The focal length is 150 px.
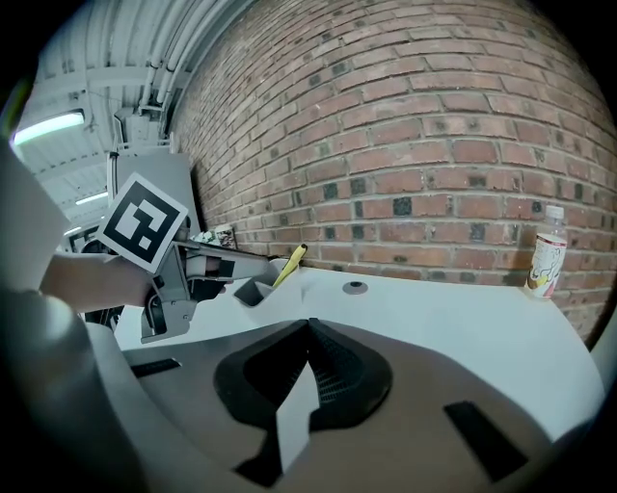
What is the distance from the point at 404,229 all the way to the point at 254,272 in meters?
0.323

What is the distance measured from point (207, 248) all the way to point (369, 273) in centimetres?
37.3

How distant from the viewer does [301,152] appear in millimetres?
381

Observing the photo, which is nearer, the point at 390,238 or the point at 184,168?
the point at 390,238

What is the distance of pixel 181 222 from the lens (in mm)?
102

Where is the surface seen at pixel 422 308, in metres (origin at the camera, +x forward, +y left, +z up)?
(0.210, -0.201, -0.107)

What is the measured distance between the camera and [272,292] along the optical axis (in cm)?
22.5

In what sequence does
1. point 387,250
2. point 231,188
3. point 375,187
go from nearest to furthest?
point 375,187 → point 387,250 → point 231,188

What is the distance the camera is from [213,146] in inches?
24.78

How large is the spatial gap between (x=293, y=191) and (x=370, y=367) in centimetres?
45.9

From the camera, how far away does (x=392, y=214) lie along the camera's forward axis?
1.003 feet

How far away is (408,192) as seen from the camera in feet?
0.893

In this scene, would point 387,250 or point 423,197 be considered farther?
point 387,250

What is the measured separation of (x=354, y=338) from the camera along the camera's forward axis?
77 mm

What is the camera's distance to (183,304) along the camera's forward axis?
0.402 ft

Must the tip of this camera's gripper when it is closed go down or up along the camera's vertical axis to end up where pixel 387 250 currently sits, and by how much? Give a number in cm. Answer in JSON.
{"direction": "up", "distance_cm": 4.7}

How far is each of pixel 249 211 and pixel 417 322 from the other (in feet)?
2.157

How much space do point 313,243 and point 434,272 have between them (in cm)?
33.9

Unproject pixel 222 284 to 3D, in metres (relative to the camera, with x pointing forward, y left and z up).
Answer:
(0.186, 0.123, -0.051)

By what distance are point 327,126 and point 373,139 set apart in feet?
0.423

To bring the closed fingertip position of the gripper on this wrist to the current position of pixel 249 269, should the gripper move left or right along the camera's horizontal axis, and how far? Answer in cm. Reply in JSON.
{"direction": "left", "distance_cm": 6.8}

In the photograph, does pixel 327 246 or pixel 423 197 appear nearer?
pixel 423 197

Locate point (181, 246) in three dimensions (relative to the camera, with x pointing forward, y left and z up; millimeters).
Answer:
(110, 118, 1)

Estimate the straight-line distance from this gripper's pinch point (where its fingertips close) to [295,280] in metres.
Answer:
0.162

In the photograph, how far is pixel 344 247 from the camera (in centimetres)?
40.1

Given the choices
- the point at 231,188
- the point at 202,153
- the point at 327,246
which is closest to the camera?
the point at 327,246

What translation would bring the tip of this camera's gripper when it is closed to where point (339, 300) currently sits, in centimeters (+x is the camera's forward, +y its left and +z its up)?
(17.9, -7.0, -5.5)
